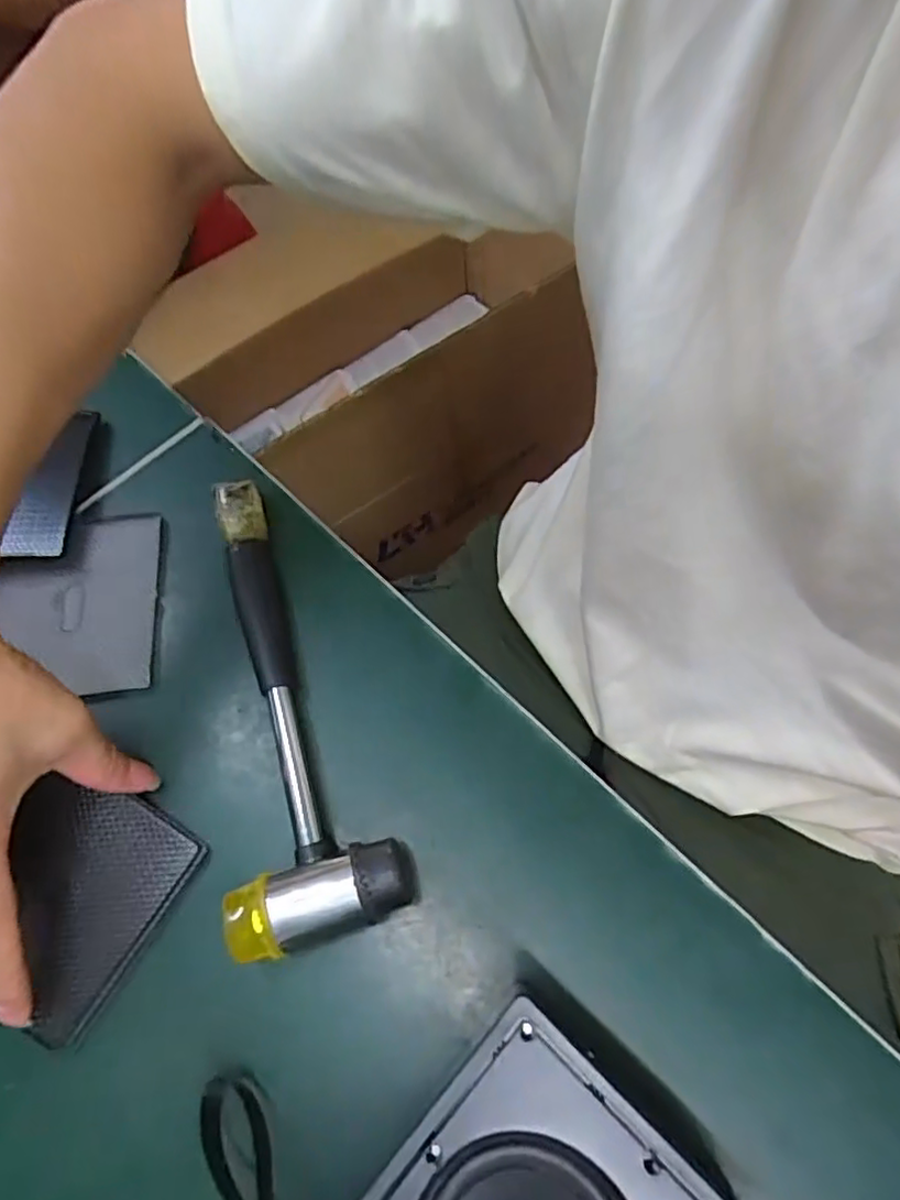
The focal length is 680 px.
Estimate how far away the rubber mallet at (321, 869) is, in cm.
34.8
